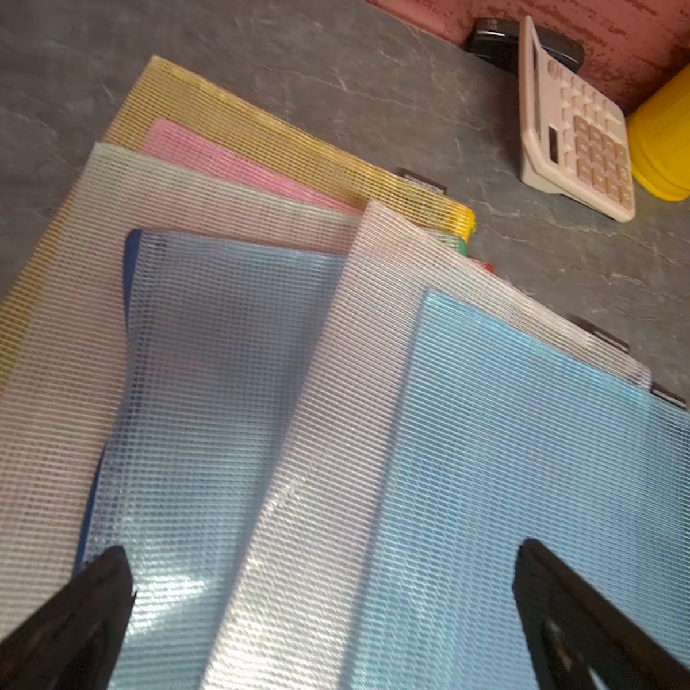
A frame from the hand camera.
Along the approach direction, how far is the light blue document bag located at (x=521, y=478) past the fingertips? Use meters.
roughly 0.116m
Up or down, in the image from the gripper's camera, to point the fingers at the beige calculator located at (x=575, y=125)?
up
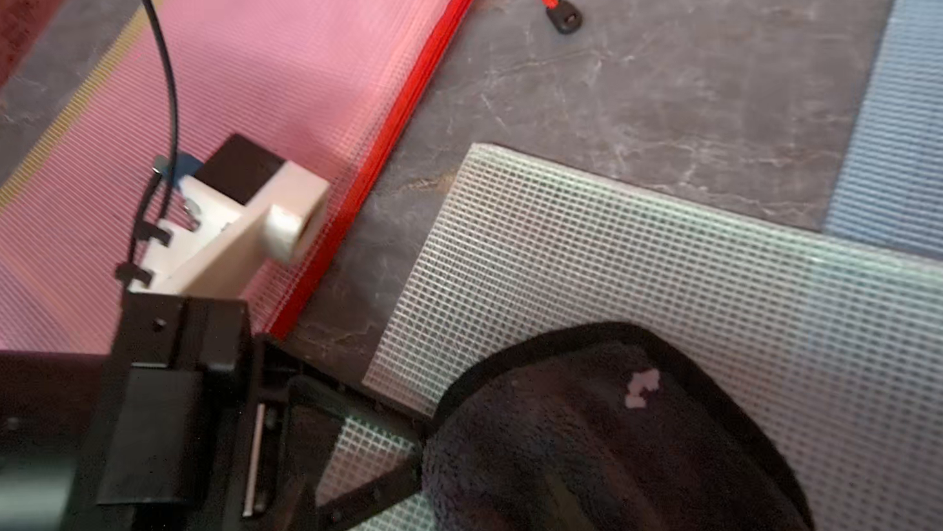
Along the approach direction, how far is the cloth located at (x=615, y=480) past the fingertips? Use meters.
roughly 0.033m
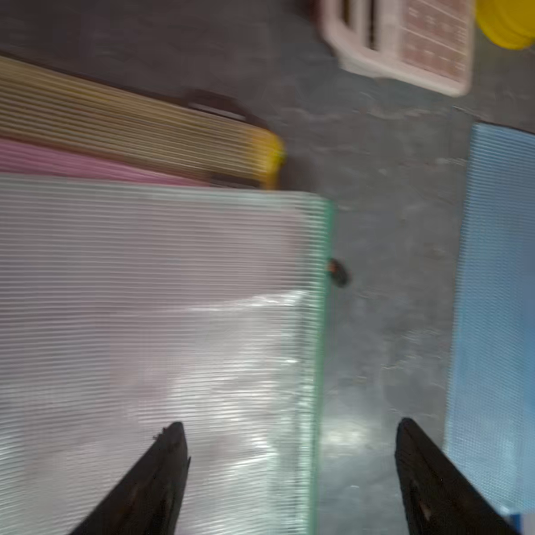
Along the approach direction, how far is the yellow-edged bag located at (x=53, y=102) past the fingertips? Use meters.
roughly 0.127m
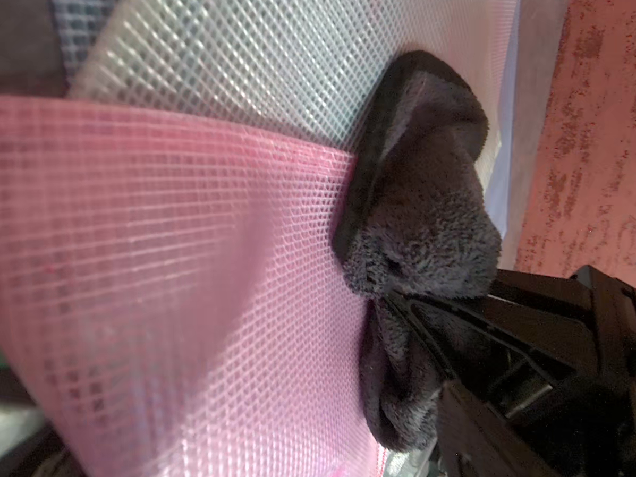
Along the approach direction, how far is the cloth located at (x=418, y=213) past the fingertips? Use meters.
roughly 0.058m
